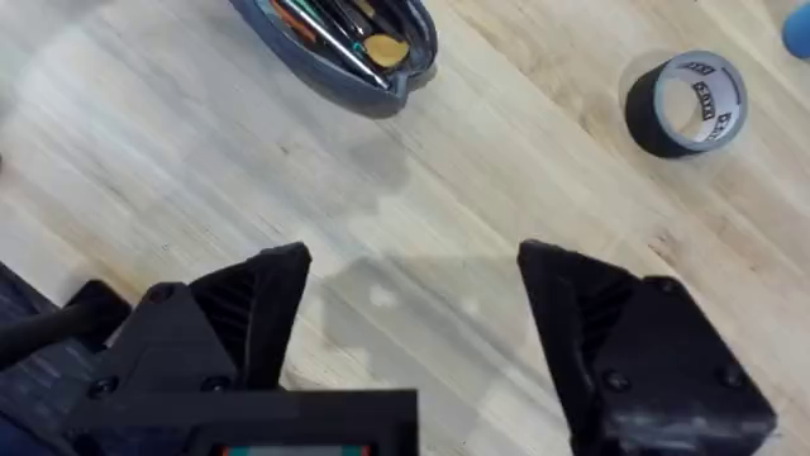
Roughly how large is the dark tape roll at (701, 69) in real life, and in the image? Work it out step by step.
Actual size ≈ 8.9 cm
Edges: (670, 59), (701, 152)
Size in pixels = √((701 − 670)² + (152 − 59)²) = 98 px
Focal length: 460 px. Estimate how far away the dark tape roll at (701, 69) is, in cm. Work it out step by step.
Depth = focal length × actual size ÷ size in pixels = 460 × 8.9 ÷ 98 = 41.8 cm
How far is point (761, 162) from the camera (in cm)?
48.2
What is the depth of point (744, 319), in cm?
47.8
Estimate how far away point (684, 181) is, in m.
0.474
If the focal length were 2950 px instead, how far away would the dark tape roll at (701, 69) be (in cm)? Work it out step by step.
Depth = focal length × actual size ÷ size in pixels = 2950 × 8.9 ÷ 98 = 267.9 cm
